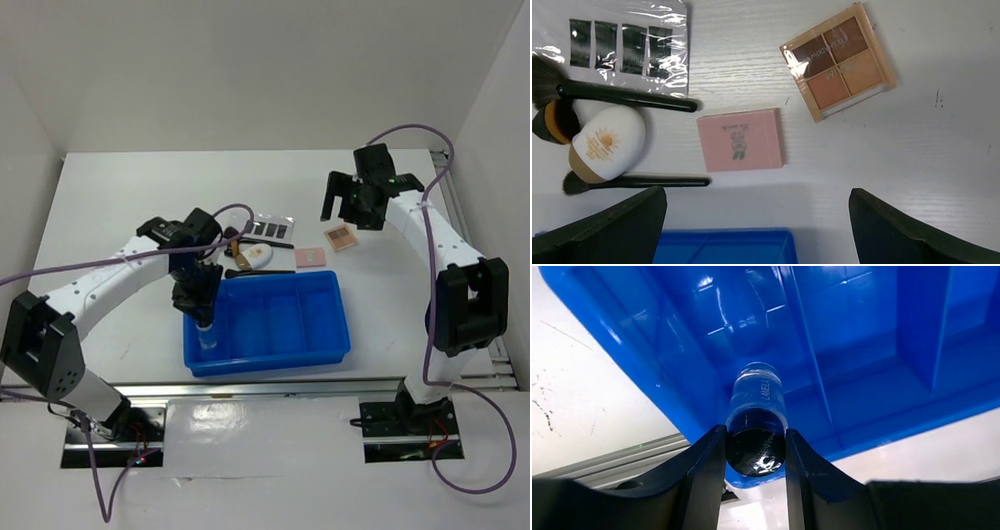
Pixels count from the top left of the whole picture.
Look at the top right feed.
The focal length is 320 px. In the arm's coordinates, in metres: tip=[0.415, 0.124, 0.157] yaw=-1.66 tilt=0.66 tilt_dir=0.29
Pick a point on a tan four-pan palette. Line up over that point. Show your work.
Tan four-pan palette: at (838, 61)
Spot straight below the gripper: (808, 134)
Gap right in the picture: about 0.023 m
Gap up in the picture: about 0.060 m
Picture right, in the arm's axes = (cos(yaw), sin(yaw)) = (cos(-1.66), sin(-1.66)) = (-0.089, -0.996)
Picture up, in the arm's axes = (-sin(yaw), cos(yaw)) = (0.996, -0.089)
Move = gap right * picture right + gap up * picture up = 0.023 * (-0.089, -0.996) + 0.060 * (0.996, -0.089) = (0.058, -0.028) m
Target = tip + move = (0.415, 0.124) + (0.058, -0.028) = (0.473, 0.096) m
Length of the move = sqrt(0.058^2 + (-0.028)^2) = 0.064 m
Lined up before the move (within 0.02 m)? 0.064 >= 0.02, so no
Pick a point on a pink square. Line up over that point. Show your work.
Pink square: at (741, 139)
Spot straight below the gripper: (808, 134)
Gap right in the picture: about -0.057 m
Gap up in the picture: about -0.006 m
Picture right, in the arm's axes = (cos(yaw), sin(yaw)) = (cos(-1.66), sin(-1.66)) = (-0.089, -0.996)
Picture up, in the arm's axes = (-sin(yaw), cos(yaw)) = (0.996, -0.089)
Move = gap right * picture right + gap up * picture up = -0.057 * (-0.089, -0.996) + (-0.006) * (0.996, -0.089) = (-0.001, 0.057) m
Target = tip + move = (0.415, 0.124) + (-0.001, 0.057) = (0.414, 0.181) m
Length of the move = sqrt((-0.001)^2 + 0.057^2) = 0.057 m
Lined up before the move (within 0.02 m)? 0.057 >= 0.02, so no
